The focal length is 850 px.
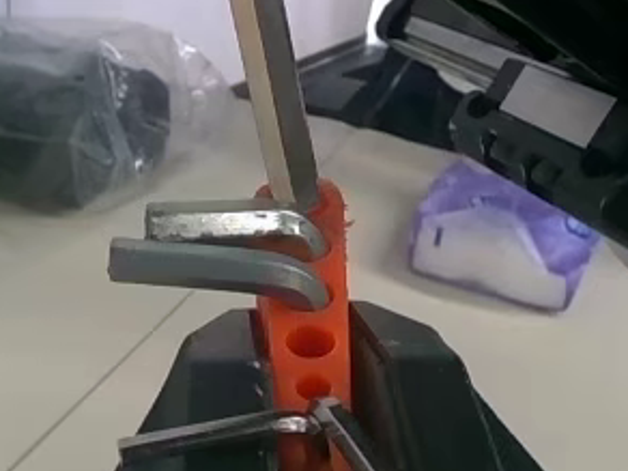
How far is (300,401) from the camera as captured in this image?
0.077m

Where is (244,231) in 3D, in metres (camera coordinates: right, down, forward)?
(-0.006, 0.000, 0.075)

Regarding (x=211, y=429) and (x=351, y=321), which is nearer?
(x=211, y=429)

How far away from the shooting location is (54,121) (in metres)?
0.466

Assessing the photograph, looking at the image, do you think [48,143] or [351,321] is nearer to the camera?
[351,321]

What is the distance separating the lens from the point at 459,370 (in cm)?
7.8

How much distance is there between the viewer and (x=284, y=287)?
0.074 m

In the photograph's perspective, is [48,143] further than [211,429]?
Yes

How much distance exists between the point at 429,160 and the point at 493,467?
626mm

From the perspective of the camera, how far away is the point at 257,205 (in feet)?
0.250

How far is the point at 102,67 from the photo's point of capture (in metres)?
0.493

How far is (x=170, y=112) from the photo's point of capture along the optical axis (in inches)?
22.65

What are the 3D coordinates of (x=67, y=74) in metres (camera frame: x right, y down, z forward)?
(-0.139, -0.091, 0.469)

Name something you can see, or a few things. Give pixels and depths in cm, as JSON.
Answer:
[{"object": "red-orange hex key holder", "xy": [306, 360], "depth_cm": 7.7}]

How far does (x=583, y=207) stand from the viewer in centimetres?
11.1

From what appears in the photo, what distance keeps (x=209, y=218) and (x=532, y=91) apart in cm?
5.8

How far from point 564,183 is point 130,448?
69 mm

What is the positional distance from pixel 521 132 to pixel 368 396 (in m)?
0.052
